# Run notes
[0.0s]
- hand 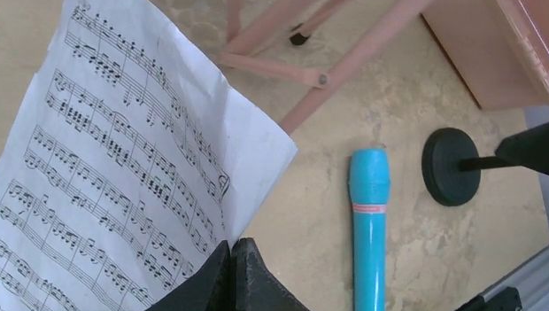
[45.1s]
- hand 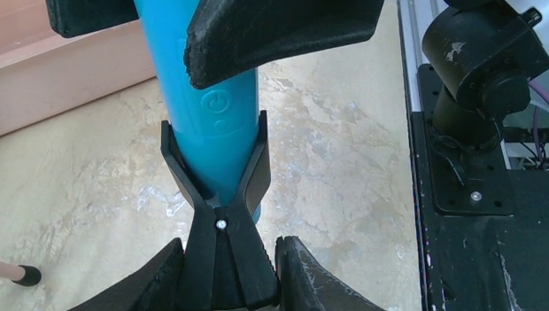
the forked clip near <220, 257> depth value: 12.8 cm
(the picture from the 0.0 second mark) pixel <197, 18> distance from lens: 37.7 cm
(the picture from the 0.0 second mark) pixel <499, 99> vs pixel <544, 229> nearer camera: pixel <499, 99>
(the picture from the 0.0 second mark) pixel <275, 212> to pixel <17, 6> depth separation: 9.5 cm
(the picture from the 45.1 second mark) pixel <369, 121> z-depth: 44.4 cm
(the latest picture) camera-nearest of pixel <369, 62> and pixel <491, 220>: pixel <491, 220>
